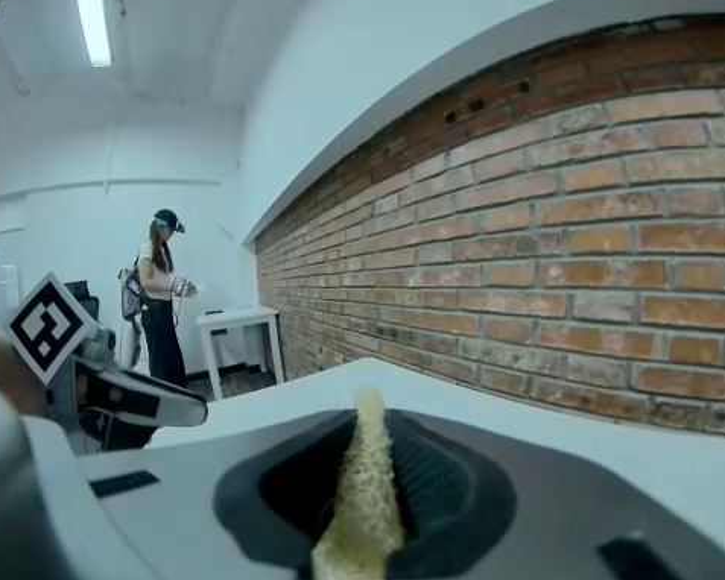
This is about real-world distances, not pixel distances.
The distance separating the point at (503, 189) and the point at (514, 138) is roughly 113 millimeters.
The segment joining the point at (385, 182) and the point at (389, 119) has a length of 194 millimeters.
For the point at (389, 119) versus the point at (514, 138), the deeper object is the point at (389, 119).
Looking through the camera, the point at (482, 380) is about 478 millimeters away.
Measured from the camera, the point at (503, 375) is 436 millimeters away.
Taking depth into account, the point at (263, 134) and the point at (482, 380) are 1860 millimeters apart.
